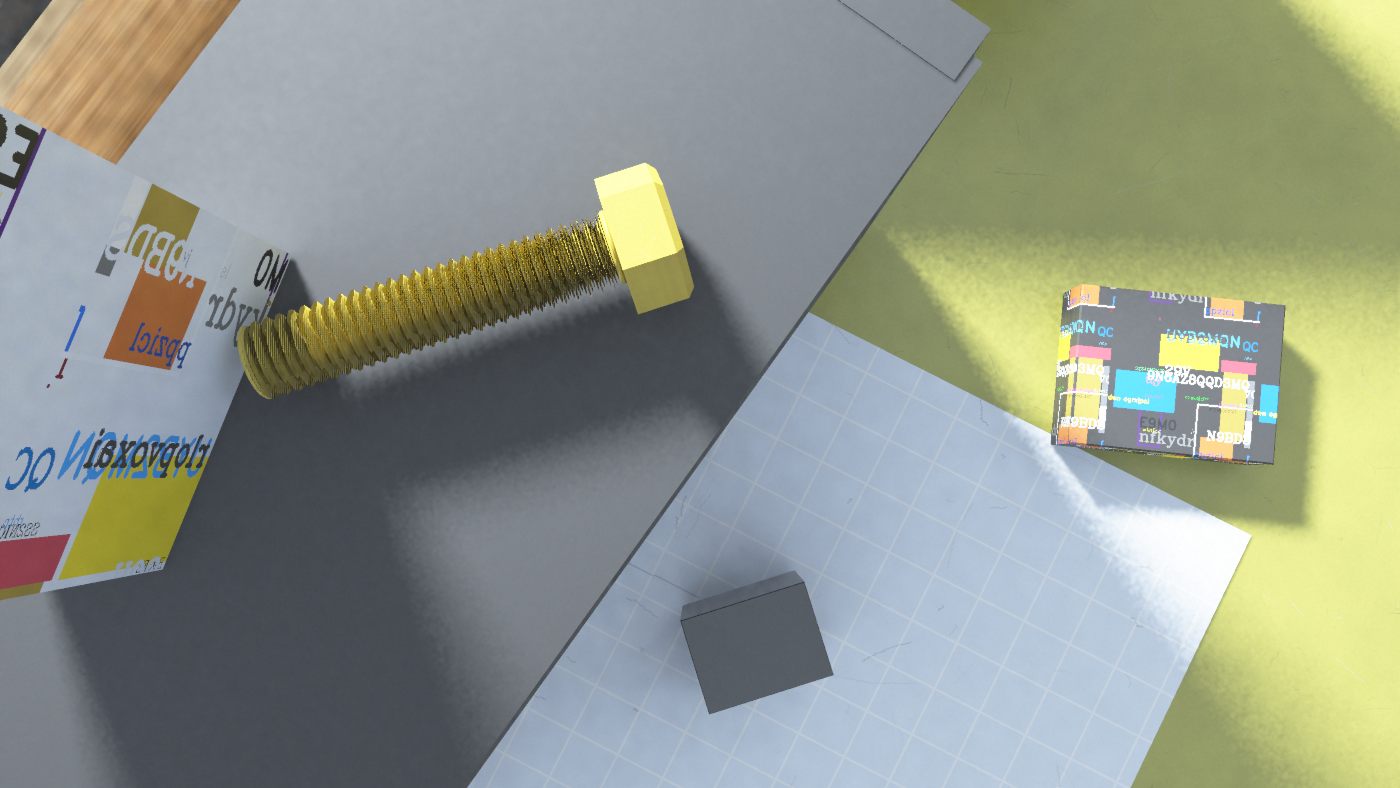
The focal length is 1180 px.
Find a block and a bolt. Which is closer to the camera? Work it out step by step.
Block: pixel (754, 641), depth ≈ 48.7 cm
Bolt: pixel (478, 290), depth ≈ 28.9 cm
Comparison: 28.9 < 48.7
Closer to the camera: bolt
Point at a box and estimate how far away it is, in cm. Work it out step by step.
Pixel: (1168, 375)
Opposite edges: (1057, 363), (1279, 386)
Size in pixels = sqrt((1279 - 1057)^2 + (386 - 363)^2) = 223 px
Real size ≈ 9.5 cm
Distance = focal length * real size / size in pixels = 1180 * 9.5 / 223 = 50.3 cm
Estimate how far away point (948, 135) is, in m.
0.555
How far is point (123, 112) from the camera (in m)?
0.404
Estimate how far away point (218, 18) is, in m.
0.417
